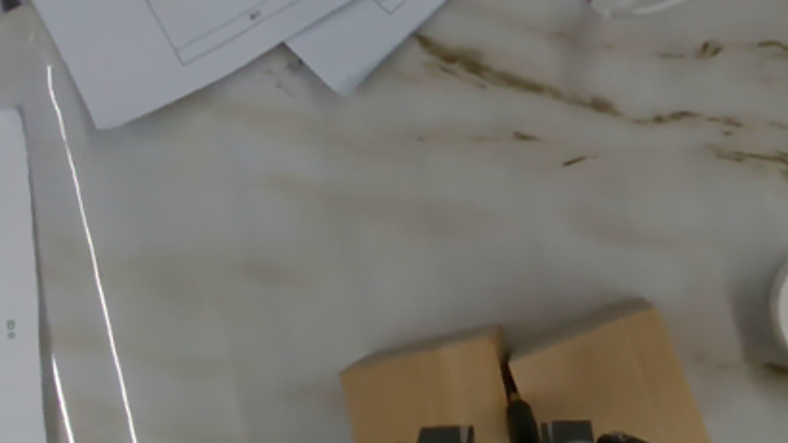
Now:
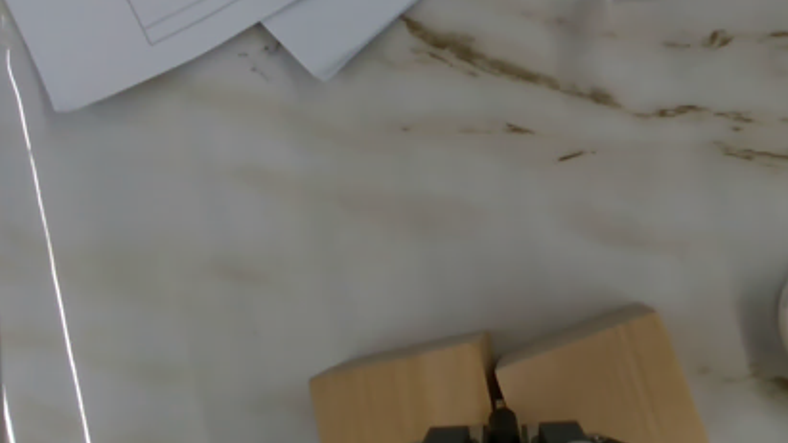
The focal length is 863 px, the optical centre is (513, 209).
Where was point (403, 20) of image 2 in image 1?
[416, 37]
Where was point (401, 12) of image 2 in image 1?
[414, 30]
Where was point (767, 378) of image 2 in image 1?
[759, 364]
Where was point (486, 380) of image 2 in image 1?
[500, 372]
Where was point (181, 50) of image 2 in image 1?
[210, 70]
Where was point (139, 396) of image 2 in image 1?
[180, 389]
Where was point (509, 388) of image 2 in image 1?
[521, 381]
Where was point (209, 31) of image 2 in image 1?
[236, 51]
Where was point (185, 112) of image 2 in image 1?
[215, 126]
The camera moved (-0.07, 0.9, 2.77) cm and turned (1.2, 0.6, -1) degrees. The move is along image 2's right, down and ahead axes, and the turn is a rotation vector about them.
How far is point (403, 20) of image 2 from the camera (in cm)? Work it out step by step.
Match in image 1: (416, 37)
Lens distortion: small
With the camera's turn undone = (416, 37) rotated by (-1.2, -0.6, 1) degrees = (410, 54)
Shift in y = 54 - 20 = 34 px
Pixels from centre = 54 - 209 = -155 px
Depth = (focal length * move down - pixels from centre * move ahead) / shift = (863 * 0.9 - (-155) * 2.77) / 34 = (776.7 - (-429.35)) / 34 = 1206.05 / 34 = 35.5 cm
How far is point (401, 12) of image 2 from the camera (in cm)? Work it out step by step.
Match in image 1: (414, 30)
Lens distortion: small
With the camera's turn undone = (414, 30) rotated by (-1.2, -0.6, 1) degrees = (408, 47)
Shift in y = 47 - 12 = 35 px
Pixels from centre = 47 - 209 = -162 px
Depth = (focal length * move down - pixels from centre * move ahead) / shift = (863 * 0.9 - (-162) * 2.77) / 35 = (776.7 - (-448.74)) / 35 = 1225.44 / 35 = 35.0 cm
